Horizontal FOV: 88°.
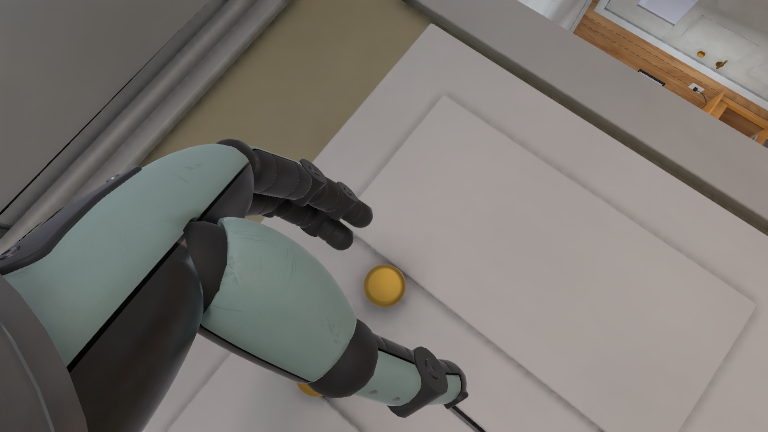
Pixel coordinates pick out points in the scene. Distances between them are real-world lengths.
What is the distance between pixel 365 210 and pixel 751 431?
0.289m

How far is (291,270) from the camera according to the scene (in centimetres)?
7.9

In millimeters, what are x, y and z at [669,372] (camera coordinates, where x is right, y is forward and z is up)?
(186, 259, -102)

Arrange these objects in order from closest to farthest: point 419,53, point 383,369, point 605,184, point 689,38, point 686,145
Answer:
point 383,369
point 605,184
point 419,53
point 686,145
point 689,38

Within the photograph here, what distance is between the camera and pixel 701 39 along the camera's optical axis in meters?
3.310

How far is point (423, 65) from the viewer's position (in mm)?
322

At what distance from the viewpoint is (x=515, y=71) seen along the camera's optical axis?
0.478m

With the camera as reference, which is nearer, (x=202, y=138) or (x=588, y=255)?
(x=588, y=255)

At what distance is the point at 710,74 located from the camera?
3490 mm

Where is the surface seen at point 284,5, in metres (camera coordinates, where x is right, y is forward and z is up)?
(-0.128, 0.514, 0.272)

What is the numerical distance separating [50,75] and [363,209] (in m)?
0.391

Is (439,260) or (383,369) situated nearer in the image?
(383,369)

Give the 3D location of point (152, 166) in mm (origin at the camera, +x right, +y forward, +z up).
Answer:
(-50, 86, 11)

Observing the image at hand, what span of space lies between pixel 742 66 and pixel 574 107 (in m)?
4.073

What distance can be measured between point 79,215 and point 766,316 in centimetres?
37.2

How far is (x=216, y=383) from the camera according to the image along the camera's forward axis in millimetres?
276

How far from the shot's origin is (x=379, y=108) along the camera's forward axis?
317mm

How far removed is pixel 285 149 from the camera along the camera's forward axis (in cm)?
47.7

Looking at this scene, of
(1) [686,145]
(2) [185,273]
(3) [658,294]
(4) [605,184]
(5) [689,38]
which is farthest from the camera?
(5) [689,38]

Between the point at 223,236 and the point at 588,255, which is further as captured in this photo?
the point at 588,255

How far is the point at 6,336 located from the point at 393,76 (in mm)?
313

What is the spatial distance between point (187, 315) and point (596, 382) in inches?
10.87

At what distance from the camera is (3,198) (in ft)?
1.367
